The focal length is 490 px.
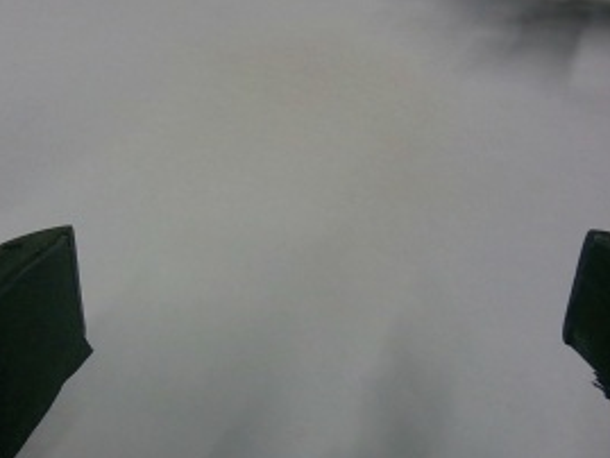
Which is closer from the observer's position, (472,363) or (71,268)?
(71,268)

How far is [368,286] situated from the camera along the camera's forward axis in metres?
0.180

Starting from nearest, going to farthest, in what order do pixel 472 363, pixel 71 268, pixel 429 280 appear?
pixel 71 268 < pixel 472 363 < pixel 429 280

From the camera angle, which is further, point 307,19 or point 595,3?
point 595,3

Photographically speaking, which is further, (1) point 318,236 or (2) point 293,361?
(1) point 318,236

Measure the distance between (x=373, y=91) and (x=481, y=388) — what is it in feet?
0.561

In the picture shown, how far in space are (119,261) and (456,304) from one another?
0.122 m

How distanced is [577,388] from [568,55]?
0.824 ft

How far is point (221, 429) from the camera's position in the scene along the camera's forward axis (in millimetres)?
138

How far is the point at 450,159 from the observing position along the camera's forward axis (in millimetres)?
239

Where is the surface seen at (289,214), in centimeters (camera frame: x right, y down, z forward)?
(-0.7, -0.6, 19.9)

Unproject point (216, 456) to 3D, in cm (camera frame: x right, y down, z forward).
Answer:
(-2.4, 6.2, 13.2)

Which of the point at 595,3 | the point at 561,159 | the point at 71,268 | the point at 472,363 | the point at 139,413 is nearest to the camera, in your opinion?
the point at 71,268

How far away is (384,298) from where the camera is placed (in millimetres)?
177

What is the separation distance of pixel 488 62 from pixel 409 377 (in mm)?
233

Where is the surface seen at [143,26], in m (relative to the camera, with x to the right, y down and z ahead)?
(-0.098, -0.124, 0.293)

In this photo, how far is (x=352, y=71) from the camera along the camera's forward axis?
11.24 inches

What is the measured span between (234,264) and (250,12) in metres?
0.213

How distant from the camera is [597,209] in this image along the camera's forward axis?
8.94 inches

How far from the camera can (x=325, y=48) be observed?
0.986ft

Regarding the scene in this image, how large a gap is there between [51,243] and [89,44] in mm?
235

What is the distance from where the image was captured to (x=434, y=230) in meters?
0.205

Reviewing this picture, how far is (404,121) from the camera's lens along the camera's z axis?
0.257m
